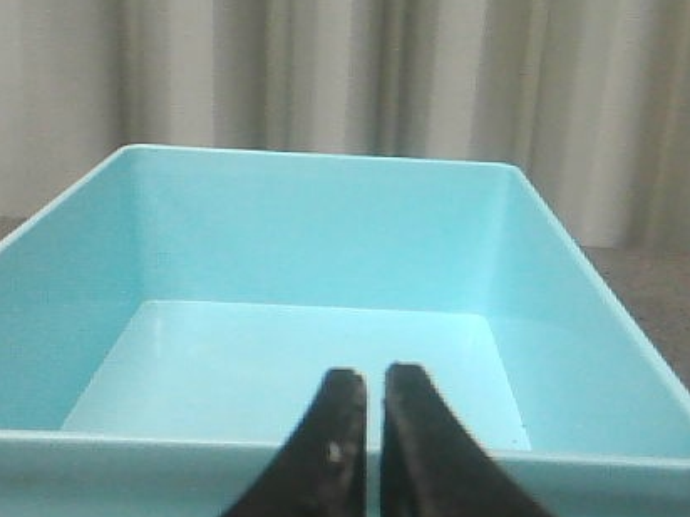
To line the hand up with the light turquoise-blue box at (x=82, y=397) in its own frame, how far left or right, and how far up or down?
13.8 centimetres left; 14.7 centimetres down
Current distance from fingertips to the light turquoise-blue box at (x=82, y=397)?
32.6 centimetres
